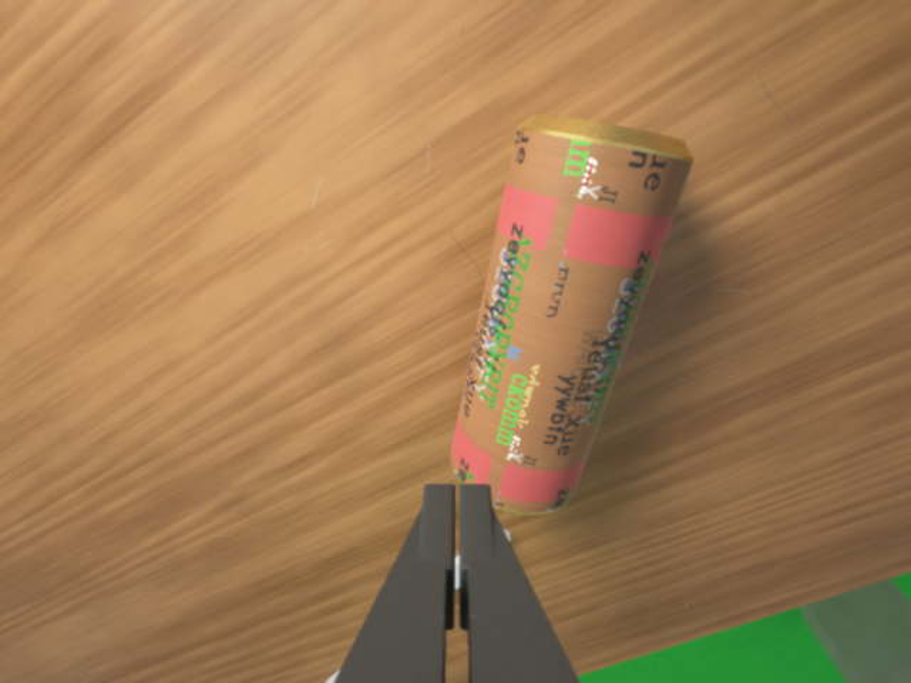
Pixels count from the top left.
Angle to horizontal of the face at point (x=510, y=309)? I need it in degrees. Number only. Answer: 46
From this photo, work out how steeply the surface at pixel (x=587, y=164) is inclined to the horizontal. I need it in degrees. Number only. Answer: 20
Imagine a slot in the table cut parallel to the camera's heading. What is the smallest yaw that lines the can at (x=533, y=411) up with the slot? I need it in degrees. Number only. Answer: 6
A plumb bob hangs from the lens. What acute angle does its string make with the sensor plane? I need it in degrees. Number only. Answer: 66
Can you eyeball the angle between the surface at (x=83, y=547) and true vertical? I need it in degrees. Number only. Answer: 90
